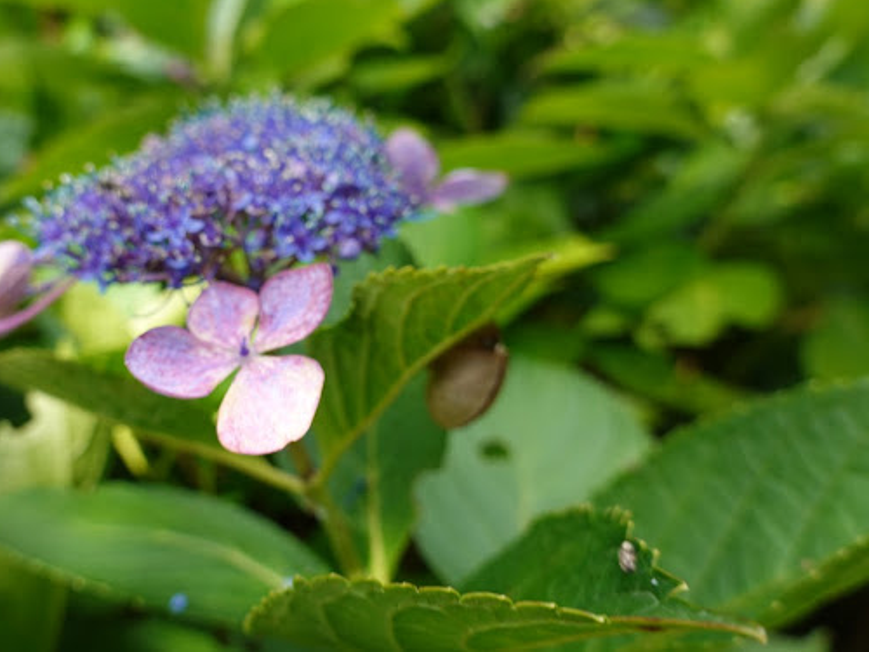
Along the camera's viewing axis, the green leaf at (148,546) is 311 mm out.
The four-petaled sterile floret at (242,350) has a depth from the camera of 237 mm.
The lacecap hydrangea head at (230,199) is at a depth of 259 mm.
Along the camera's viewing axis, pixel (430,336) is 253 mm out.
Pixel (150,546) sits 310 mm from the camera.
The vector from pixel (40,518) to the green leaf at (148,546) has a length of 27 mm.
